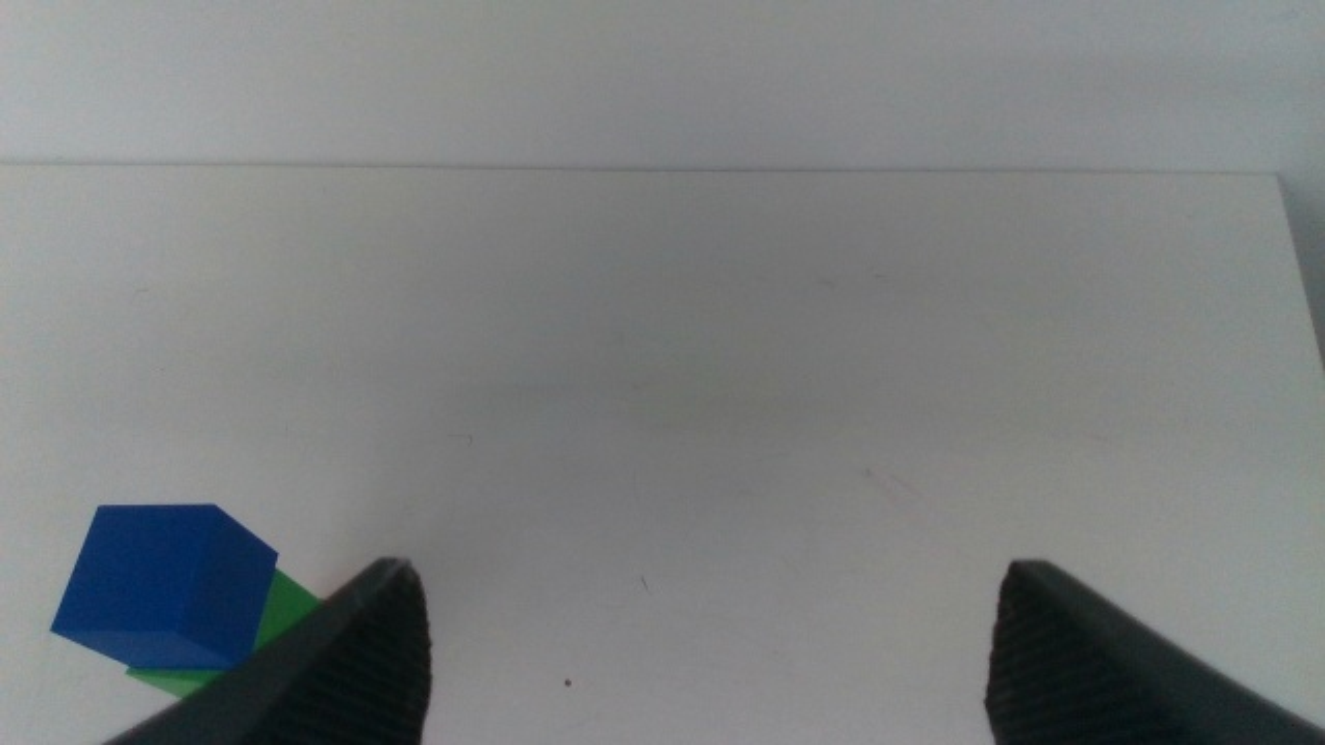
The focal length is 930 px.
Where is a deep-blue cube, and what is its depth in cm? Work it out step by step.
Position in the image: (162, 601)
Endpoints: (140, 667), (202, 504)
Size in the image = √((202 - 140)² + (667 - 504)²) = 174 px
Physical size ≈ 7.1 cm
Distance from the camera = focal length × physical size / size in the image = 930 × 7.1 / 174 = 37.9 cm
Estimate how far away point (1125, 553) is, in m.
0.444
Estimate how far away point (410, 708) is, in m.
0.112
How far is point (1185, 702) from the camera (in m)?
0.082
